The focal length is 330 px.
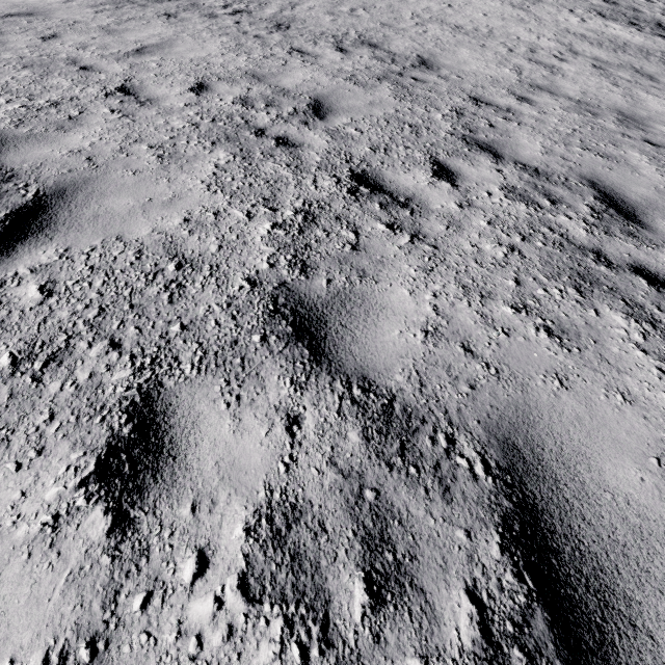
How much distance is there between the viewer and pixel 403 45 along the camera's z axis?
326 inches

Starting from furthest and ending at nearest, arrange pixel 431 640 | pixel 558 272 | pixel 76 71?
pixel 76 71
pixel 558 272
pixel 431 640

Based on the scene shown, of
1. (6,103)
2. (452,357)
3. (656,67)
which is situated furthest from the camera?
(656,67)

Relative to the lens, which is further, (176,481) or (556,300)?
(556,300)

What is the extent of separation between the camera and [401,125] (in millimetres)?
4844

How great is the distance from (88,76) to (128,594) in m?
7.06

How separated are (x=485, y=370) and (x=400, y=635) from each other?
1421 mm

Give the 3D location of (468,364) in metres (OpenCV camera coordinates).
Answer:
(0.86, 0.20, 2.11)

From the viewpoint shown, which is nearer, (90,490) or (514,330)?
(90,490)

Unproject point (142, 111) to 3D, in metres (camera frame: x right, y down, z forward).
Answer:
(-2.53, -2.94, 4.43)

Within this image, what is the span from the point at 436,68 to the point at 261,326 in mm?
8148

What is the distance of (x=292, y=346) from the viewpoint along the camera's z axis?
2.09 meters

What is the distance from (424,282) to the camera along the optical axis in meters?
2.61

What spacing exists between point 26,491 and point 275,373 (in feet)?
3.97

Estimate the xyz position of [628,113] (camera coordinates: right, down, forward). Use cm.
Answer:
(561, -415, 630)

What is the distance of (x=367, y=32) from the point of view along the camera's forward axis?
8812 millimetres

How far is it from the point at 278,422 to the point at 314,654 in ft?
2.98

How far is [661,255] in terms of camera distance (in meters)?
3.17

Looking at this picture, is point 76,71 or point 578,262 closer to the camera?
point 578,262

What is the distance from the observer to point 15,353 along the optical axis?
1.89 meters

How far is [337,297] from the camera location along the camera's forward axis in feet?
7.93

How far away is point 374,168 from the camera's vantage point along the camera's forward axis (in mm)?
3891

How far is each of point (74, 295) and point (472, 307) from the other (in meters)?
2.77
